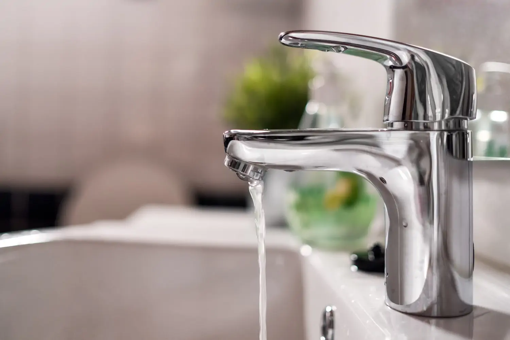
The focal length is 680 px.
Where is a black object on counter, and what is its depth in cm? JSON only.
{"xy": [369, 259], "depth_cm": 45.0}
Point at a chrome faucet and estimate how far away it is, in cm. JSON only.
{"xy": [394, 166], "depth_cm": 36.5}
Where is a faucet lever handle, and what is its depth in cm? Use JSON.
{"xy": [407, 79], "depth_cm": 35.9}
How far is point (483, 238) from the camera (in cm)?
42.4
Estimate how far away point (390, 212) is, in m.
0.374
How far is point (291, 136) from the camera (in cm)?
36.5
